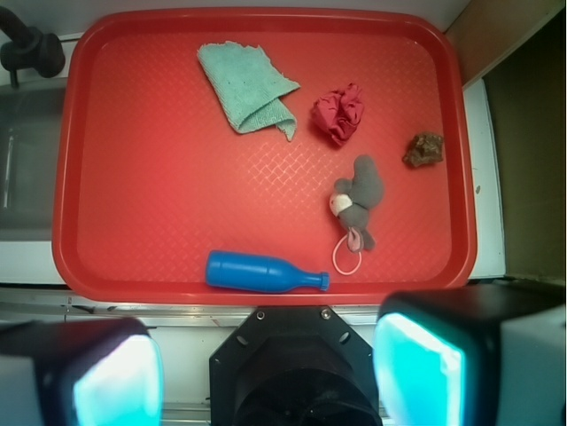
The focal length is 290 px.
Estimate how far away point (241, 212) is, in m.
0.29
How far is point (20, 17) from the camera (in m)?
0.29
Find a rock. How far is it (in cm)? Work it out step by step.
Location: (423, 149)
Edge pixels: (407, 149), (442, 149)
Size in pixels = 442 − 407 = 35 px
Physical size ≈ 3.4 cm
Distance = focal length × physical size ÷ size in pixels = 290 × 3.4 ÷ 35 = 28.2 cm
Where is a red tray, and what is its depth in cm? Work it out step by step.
Location: (142, 223)
Edge pixels: (59, 156), (469, 156)
Size in pixels = 469 − 59 = 410 px
Physical size ≈ 41.8 cm
Distance = focal length × physical size ÷ size in pixels = 290 × 41.8 ÷ 410 = 29.6 cm
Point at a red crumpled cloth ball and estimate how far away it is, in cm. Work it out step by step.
Location: (338, 114)
Edge pixels: (322, 130), (360, 89)
Size in pixels = √((360 − 322)² + (130 − 89)²) = 56 px
Physical size ≈ 5.1 cm
Distance = focal length × physical size ÷ size in pixels = 290 × 5.1 ÷ 56 = 26.4 cm
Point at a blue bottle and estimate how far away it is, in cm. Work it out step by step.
Location: (267, 272)
Edge pixels: (206, 267), (329, 282)
Size in pixels = √((329 − 206)² + (282 − 267)²) = 124 px
Physical size ≈ 11.4 cm
Distance = focal length × physical size ÷ size in pixels = 290 × 11.4 ÷ 124 = 26.7 cm
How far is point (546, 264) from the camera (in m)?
0.25
